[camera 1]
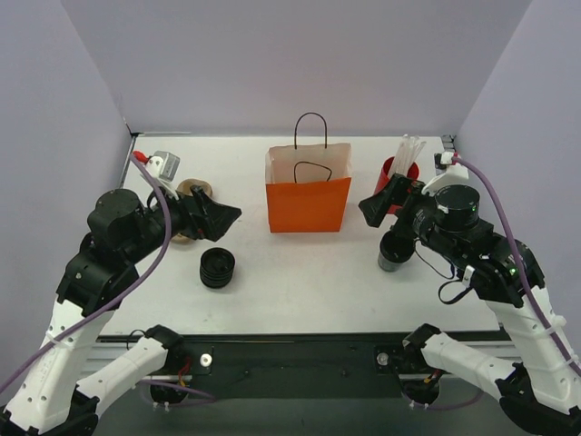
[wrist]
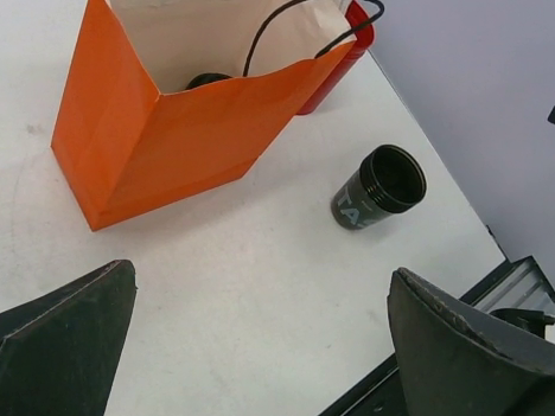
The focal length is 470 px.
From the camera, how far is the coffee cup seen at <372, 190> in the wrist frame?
Looks like 23.1 inches.

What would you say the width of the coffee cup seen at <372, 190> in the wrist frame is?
2.9 inches, roughly.

